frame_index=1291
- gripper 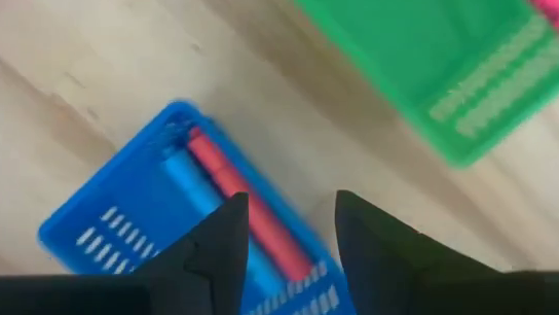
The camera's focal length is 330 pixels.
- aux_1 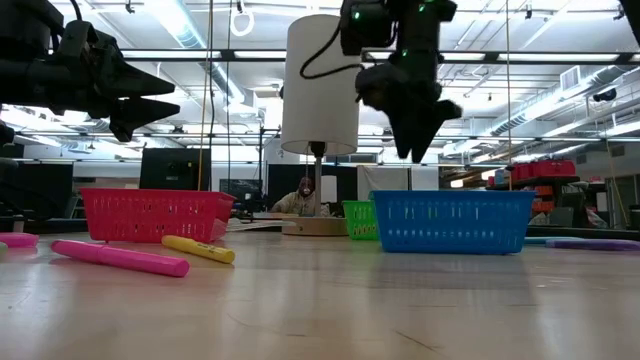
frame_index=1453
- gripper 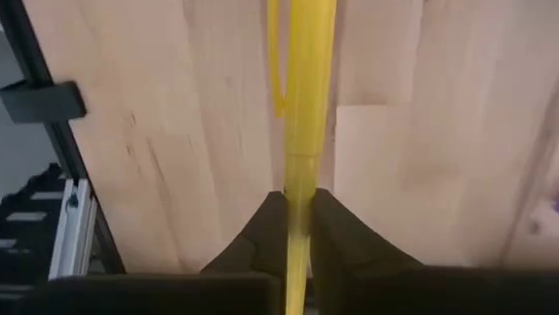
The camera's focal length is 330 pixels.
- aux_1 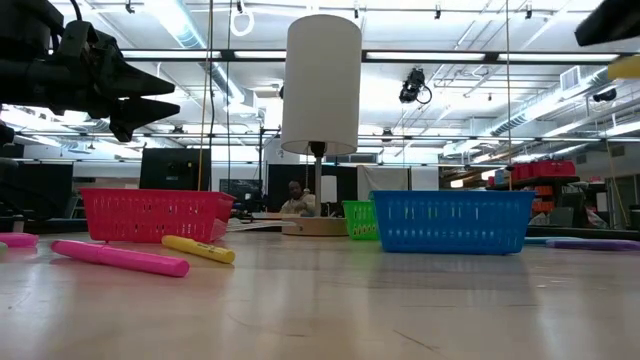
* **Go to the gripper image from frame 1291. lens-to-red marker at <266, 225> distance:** 8.5 inches
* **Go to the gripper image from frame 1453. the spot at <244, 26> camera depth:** 7.9 inches
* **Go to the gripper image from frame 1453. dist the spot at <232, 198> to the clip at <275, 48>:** 5.0 inches
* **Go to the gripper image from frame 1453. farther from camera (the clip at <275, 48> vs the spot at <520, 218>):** the spot at <520, 218>
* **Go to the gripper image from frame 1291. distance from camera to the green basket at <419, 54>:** 8.0 inches
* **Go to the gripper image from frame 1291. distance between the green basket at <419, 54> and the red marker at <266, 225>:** 5.6 inches
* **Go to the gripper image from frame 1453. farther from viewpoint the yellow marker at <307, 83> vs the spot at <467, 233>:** the spot at <467, 233>
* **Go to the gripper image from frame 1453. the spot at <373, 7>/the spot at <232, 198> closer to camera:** the spot at <373, 7>
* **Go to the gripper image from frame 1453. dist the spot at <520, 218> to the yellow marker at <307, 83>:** 10.3 inches
